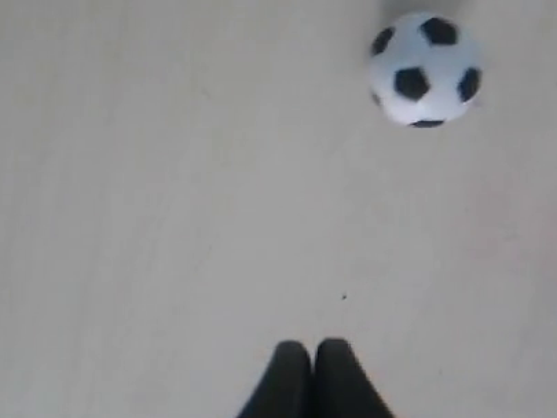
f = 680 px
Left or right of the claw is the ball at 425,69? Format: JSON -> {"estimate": "right"}
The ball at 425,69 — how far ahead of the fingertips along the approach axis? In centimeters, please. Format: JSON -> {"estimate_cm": 9.6}
